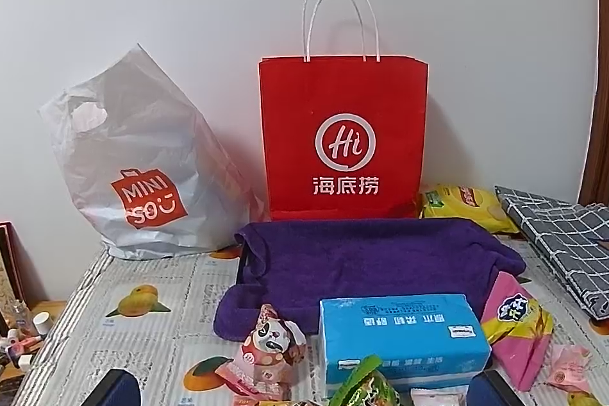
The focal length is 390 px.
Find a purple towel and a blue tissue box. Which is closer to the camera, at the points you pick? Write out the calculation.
Purple towel: at (295, 265), depth: about 54.0 cm
Blue tissue box: at (430, 340), depth: about 33.5 cm
Comparison: 33.5 < 54.0
Answer: blue tissue box
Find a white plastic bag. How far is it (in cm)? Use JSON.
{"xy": [145, 169], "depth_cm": 47.4}
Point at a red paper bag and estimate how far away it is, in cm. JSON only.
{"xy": [341, 120], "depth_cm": 50.9}
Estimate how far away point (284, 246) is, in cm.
57.0
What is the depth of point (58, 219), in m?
0.688
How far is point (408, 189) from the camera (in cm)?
55.9
